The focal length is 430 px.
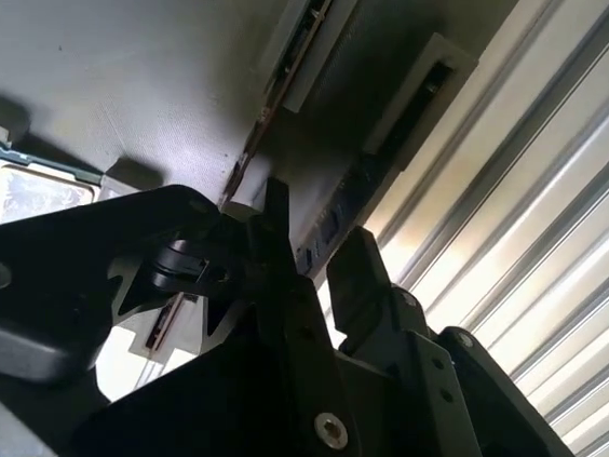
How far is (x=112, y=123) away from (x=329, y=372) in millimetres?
113

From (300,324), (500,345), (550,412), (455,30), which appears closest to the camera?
(300,324)

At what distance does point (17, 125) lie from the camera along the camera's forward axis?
0.136 m

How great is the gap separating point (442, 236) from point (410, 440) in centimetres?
11.1

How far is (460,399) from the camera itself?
0.083 meters

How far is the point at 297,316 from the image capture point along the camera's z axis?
8.4cm

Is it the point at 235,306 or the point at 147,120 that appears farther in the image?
the point at 147,120

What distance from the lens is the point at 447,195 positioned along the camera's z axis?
0.538ft

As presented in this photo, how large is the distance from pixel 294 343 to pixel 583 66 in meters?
0.137

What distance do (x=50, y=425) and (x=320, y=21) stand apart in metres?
0.105

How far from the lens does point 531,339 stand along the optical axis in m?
0.200

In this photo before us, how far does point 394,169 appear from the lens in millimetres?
127

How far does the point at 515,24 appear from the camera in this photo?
0.137 metres

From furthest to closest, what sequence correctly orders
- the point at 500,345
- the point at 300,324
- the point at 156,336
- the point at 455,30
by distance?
the point at 500,345 → the point at 156,336 → the point at 455,30 → the point at 300,324

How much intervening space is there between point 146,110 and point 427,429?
0.402ft

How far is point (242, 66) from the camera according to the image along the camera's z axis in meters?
0.133

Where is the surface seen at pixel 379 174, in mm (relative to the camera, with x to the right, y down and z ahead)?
(23, -16, 130)

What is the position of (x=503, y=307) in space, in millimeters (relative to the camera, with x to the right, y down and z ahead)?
(89, 35, 191)

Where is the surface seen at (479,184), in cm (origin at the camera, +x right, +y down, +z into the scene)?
(6.6, -1.7, 16.2)

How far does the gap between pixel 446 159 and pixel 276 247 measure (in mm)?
82

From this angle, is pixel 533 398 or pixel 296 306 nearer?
pixel 296 306

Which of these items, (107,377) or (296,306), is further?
(107,377)

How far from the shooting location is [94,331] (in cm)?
6.6
